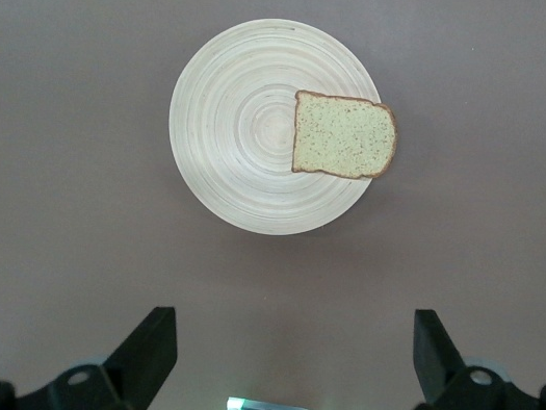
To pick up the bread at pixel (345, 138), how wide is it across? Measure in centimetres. 14.0 cm.
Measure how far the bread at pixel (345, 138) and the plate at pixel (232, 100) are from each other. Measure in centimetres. 17.2 cm.
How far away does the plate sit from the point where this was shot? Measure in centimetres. 57.5 cm.
